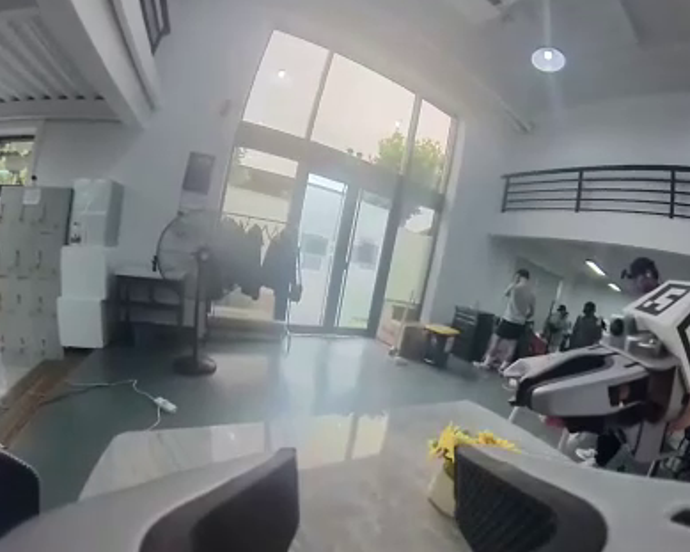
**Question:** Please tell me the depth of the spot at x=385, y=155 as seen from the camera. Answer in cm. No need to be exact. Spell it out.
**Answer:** four hundred thirty-three centimetres

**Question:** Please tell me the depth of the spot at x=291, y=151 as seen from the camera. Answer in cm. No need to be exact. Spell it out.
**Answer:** three hundred sixty-nine centimetres

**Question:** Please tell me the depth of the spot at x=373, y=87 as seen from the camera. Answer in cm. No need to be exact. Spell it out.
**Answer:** four hundred nine centimetres

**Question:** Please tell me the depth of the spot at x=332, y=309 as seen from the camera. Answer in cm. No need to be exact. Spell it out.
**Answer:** four hundred twenty-eight centimetres

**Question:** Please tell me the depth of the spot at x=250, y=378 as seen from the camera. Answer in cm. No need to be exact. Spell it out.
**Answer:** two hundred forty centimetres

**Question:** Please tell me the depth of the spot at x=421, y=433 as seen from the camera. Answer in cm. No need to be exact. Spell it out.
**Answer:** sixty-eight centimetres

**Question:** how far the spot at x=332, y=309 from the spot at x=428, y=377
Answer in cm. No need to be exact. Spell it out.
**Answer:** one hundred eighty-five centimetres

